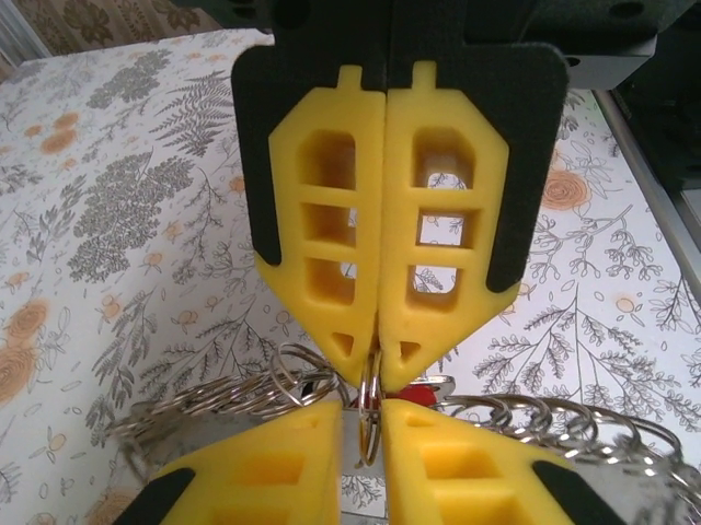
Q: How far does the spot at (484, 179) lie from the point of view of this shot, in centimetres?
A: Roughly 7.0cm.
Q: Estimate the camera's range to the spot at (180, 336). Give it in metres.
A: Roughly 0.279m from the viewpoint.
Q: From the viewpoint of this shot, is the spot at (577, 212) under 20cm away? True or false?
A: False.
